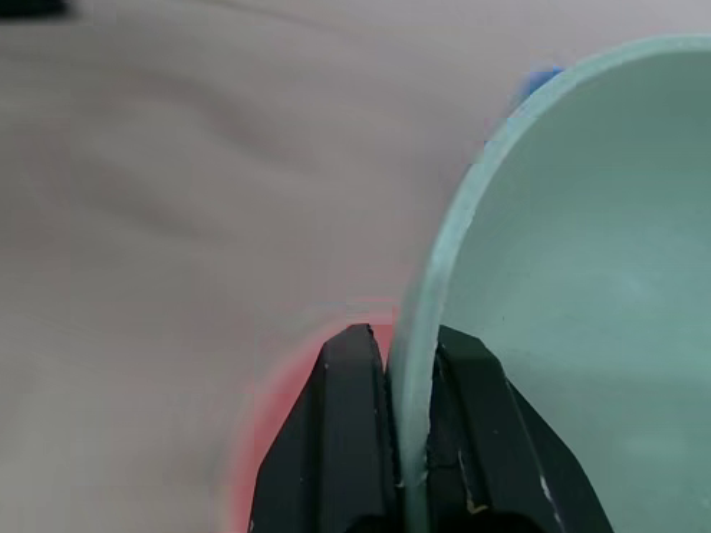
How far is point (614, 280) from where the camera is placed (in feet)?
0.40

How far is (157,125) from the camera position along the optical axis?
0.27 metres

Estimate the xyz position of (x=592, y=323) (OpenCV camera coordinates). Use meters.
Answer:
(0.050, 0.012, 0.121)

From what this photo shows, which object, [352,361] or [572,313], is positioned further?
[572,313]

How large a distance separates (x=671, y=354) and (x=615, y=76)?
0.08 m

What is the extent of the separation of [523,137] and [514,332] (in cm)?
5.0

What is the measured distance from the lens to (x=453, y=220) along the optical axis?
7.4cm

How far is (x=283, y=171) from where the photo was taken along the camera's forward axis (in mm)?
289

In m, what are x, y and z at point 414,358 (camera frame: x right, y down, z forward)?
(0.007, 0.011, 0.070)

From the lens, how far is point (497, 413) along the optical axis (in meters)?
0.07

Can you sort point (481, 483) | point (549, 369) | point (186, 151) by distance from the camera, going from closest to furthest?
1. point (481, 483)
2. point (549, 369)
3. point (186, 151)

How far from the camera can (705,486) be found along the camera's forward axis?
12.4 centimetres

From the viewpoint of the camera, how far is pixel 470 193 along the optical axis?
74 millimetres

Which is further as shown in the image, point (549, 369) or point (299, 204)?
point (299, 204)

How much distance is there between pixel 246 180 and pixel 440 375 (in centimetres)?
22.3

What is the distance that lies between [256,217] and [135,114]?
0.08 meters

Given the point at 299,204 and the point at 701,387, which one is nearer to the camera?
the point at 701,387

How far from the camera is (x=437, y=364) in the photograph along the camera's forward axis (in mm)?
72

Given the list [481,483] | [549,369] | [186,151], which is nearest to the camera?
[481,483]

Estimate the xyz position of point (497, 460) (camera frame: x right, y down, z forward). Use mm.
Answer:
(15, 21, 61)

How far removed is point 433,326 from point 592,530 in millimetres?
28

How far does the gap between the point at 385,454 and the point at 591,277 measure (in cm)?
7.8

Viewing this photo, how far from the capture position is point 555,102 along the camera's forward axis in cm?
7.5
